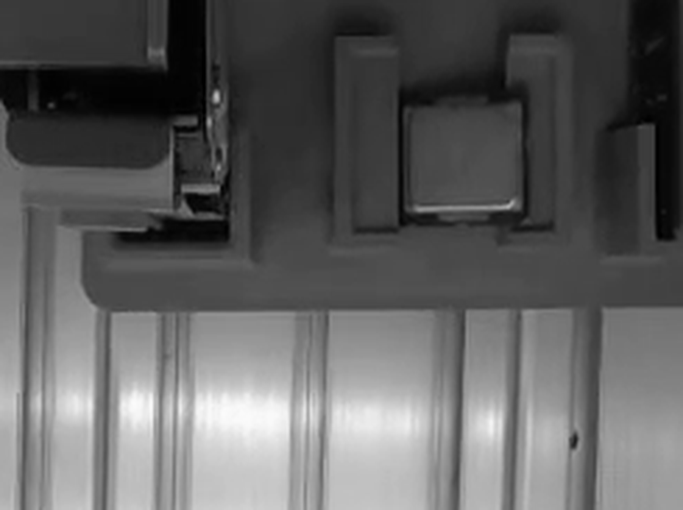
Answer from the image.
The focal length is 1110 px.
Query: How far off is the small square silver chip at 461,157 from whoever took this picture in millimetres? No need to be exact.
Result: 303 mm
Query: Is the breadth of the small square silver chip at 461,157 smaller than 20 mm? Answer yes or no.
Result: no
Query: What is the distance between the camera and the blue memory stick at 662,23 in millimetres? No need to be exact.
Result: 293 mm
